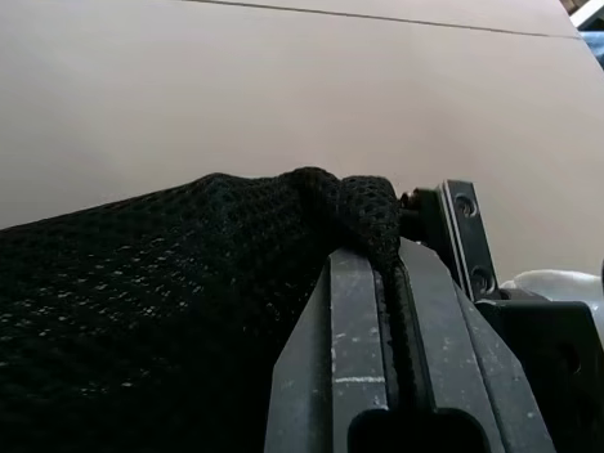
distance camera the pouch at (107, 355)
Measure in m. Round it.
Maybe 0.08 metres.
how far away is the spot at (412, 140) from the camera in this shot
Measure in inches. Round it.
It's about 11 inches away.
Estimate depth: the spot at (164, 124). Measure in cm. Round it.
It's 20 centimetres away.
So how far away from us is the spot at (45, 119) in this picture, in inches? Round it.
The depth is 7 inches.
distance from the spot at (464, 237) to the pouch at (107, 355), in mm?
Around 77 millimetres, point to point.
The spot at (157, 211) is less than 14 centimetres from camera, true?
yes
